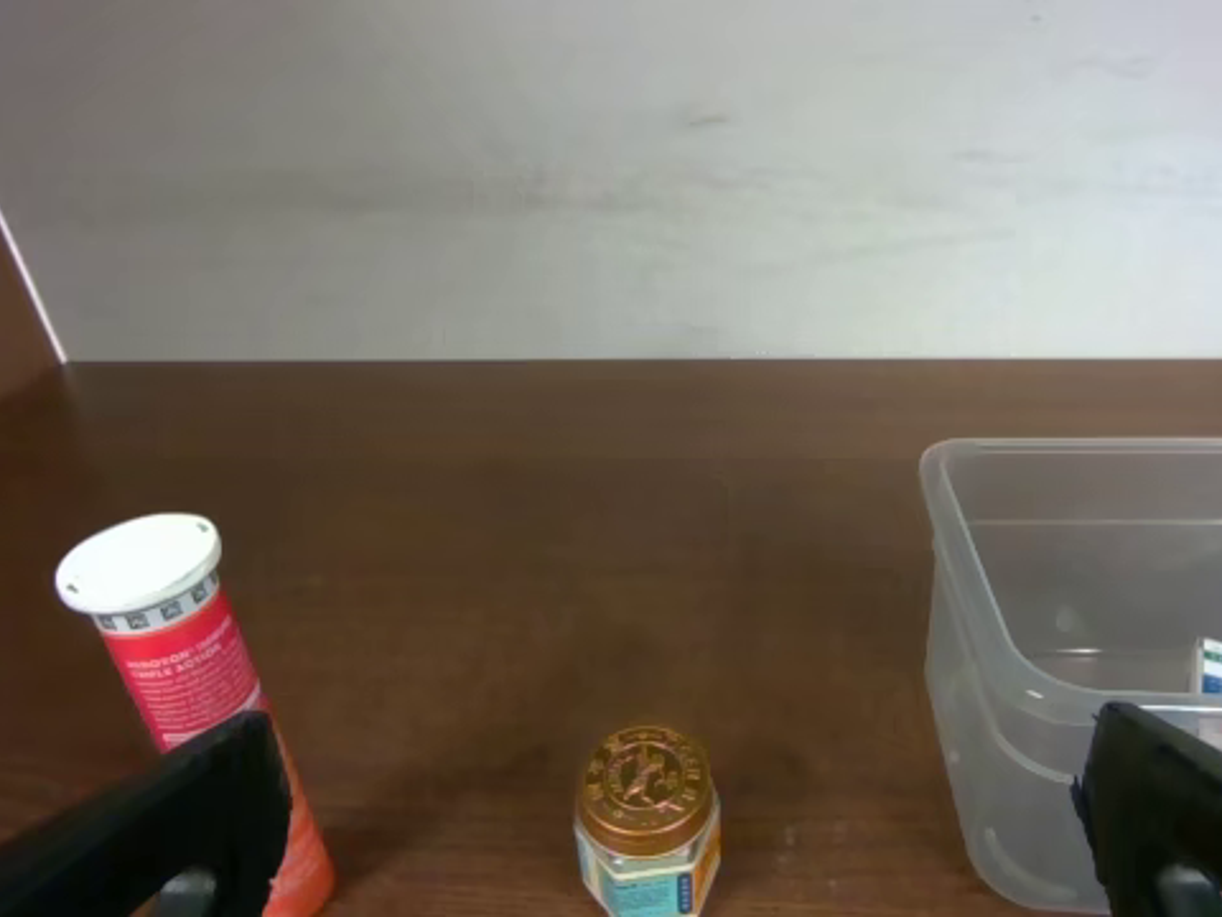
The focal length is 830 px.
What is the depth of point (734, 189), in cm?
58.7
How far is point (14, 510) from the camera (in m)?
0.482
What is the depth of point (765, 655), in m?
0.359
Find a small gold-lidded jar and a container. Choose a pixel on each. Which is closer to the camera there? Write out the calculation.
Small gold-lidded jar: pixel (647, 798), depth ~ 23.7 cm
Container: pixel (1123, 548), depth ~ 30.9 cm
Comparison: 23.7 < 30.9
Answer: small gold-lidded jar
